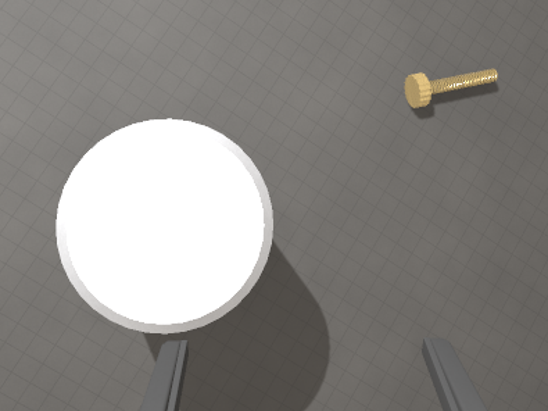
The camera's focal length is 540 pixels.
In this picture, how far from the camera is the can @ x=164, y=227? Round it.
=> 18 cm
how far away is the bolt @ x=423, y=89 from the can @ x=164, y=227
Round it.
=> 18 cm
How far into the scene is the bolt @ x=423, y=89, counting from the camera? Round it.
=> 30 cm
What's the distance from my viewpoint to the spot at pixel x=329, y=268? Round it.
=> 31 cm
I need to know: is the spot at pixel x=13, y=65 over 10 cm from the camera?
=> Yes
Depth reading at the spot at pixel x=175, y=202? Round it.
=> 18 cm
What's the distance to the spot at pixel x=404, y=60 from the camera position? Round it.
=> 31 cm
